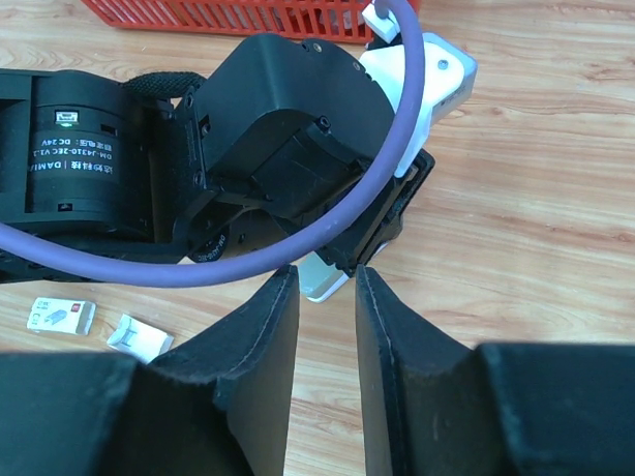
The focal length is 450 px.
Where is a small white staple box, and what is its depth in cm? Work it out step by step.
Position in the image: (61, 316)
Edge pixels: (30, 313), (92, 319)
Span in pixels = √((92 − 30)² + (319 − 313)²) = 62 px
True span ≈ 5.9 cm
Distance = focal length × true span / span in pixels = 450 × 5.9 / 62 = 42.8 cm
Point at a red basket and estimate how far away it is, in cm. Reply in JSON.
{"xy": [302, 9], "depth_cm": 44.3}
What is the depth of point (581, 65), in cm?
43.4
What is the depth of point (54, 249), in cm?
12.6
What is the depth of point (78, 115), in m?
0.165
